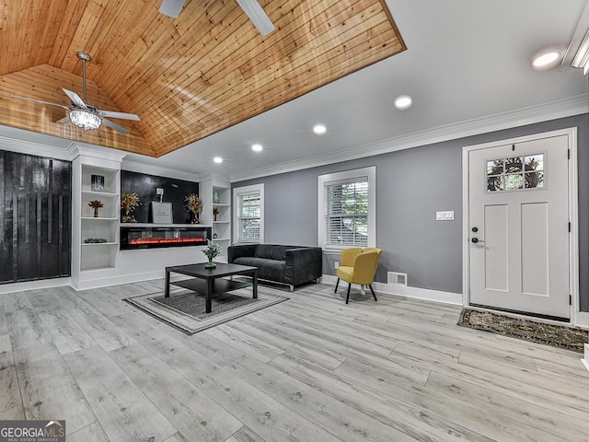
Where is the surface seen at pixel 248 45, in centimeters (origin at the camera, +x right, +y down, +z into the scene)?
(-48, -183, 263)

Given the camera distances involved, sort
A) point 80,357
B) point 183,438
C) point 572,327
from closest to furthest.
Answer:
point 183,438, point 80,357, point 572,327

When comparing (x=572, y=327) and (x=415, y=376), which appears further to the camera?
(x=572, y=327)

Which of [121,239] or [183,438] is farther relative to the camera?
[121,239]

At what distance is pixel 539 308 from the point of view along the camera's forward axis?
118 inches

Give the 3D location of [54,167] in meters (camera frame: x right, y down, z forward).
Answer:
(-4.35, -0.98, 4.57)

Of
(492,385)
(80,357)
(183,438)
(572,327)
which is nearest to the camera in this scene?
(183,438)

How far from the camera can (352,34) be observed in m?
2.21

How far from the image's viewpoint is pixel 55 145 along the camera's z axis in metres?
4.47

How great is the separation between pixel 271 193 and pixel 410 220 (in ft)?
10.5

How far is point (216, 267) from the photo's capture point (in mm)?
3834

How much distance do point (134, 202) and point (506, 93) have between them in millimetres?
6452

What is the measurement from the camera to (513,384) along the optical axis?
5.76 feet

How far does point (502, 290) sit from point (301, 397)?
10.1 ft

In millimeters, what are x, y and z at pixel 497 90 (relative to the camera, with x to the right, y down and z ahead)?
(2156, -1383, 2678)

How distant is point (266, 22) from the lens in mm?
1779

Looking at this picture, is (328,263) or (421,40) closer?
(421,40)

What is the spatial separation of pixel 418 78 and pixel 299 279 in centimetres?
327

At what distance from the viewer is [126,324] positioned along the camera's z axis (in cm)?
279

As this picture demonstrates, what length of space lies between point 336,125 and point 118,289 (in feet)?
15.0

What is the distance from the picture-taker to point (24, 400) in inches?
60.8

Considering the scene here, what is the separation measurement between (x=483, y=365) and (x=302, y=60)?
3.18 m

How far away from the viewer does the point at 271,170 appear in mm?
5891
